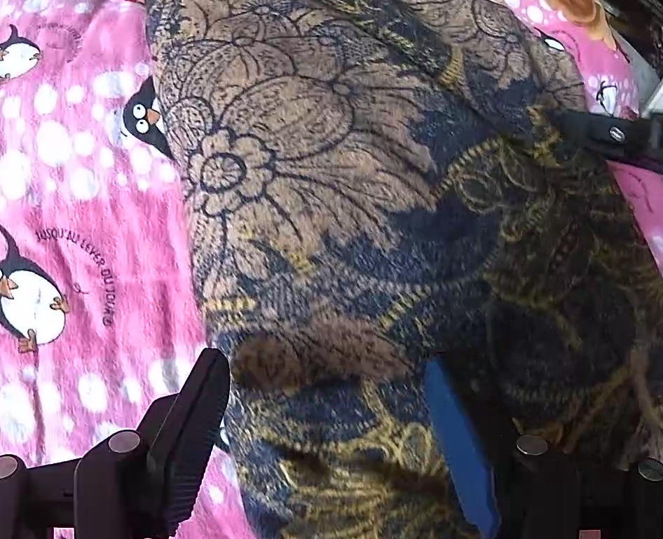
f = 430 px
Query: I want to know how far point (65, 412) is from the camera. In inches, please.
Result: 5.8 in
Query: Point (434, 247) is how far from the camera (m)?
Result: 0.143 m
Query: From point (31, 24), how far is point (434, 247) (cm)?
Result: 25.1 cm
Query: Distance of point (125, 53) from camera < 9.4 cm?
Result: nope
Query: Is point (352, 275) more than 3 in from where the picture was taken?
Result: yep
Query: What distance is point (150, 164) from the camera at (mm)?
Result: 188 mm
